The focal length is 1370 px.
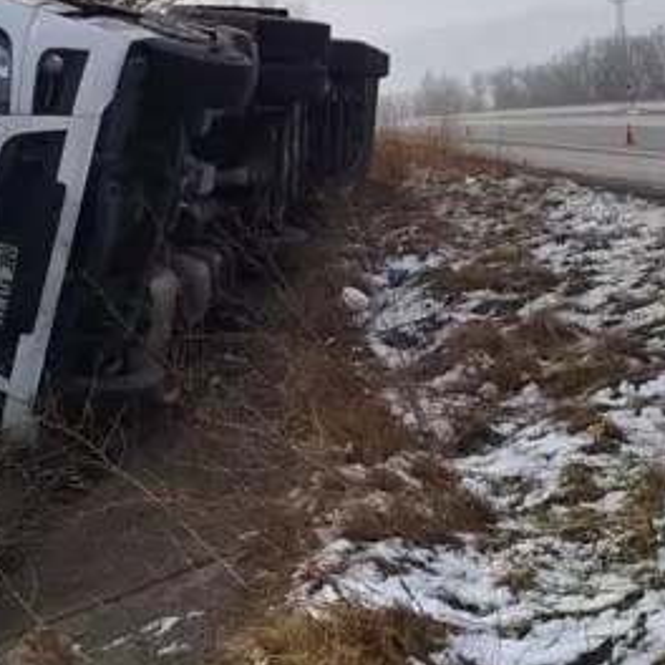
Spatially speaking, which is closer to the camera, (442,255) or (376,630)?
(376,630)

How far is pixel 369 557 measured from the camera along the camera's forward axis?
420cm

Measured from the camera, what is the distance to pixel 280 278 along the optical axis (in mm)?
7902

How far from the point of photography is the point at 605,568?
398 centimetres

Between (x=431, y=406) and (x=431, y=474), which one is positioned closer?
(x=431, y=474)

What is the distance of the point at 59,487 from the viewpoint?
560cm

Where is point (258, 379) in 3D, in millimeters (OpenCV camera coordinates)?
(-338, 208, 6301)

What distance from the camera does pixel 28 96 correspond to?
538cm

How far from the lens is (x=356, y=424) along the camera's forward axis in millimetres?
5459

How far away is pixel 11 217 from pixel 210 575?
68.6 inches

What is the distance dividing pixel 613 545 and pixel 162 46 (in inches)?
110

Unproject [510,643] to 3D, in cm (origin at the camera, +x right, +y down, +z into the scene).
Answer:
(46, 80, 361)

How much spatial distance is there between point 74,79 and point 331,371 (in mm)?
1676

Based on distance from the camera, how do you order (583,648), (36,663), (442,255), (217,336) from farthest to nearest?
(442,255), (217,336), (583,648), (36,663)

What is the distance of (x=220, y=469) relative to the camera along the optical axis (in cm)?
535

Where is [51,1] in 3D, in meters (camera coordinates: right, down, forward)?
(-1.20, -1.42, 5.80)

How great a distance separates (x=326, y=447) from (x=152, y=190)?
1.42m

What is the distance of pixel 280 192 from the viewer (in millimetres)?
8930

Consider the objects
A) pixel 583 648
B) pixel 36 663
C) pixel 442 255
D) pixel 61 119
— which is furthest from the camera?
pixel 442 255

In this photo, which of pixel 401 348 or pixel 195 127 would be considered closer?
pixel 195 127

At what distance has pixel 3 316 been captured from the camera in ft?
18.0

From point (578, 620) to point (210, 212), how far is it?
4517mm

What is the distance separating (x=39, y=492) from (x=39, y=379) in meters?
0.45
